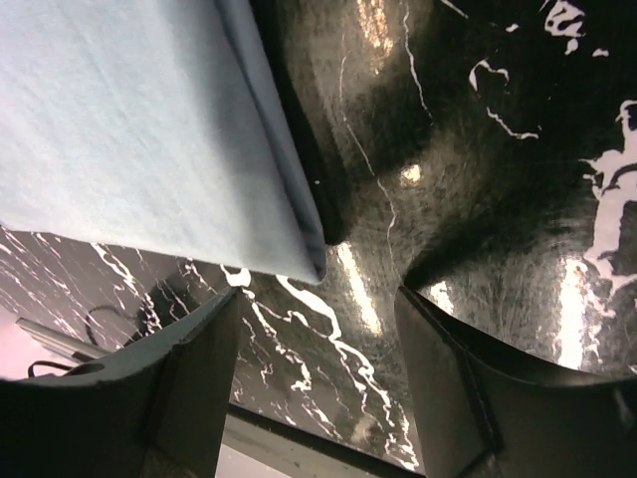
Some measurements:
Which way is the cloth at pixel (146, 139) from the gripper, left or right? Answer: left
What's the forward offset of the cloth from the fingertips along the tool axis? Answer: 3.5 cm.
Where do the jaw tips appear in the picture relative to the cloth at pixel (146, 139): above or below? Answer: Below.
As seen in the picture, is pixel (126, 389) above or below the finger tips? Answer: Below.
